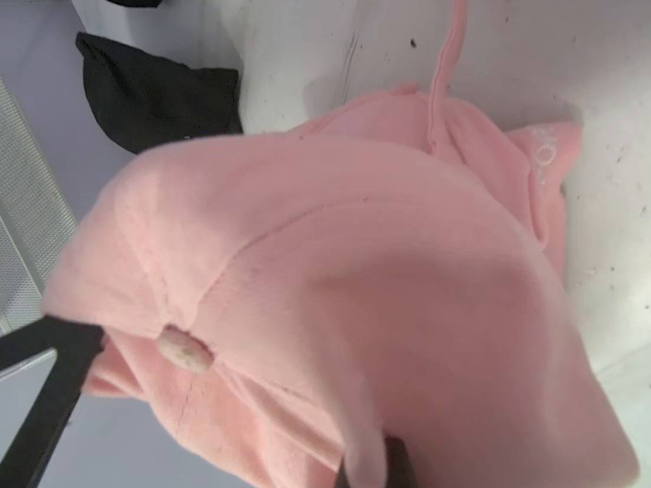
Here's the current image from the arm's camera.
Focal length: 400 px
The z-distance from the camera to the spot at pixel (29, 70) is 623 mm.
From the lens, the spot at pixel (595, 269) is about 197 mm away.
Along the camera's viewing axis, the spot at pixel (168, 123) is 377 mm out.
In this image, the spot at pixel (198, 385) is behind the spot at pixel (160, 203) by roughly 36 mm.
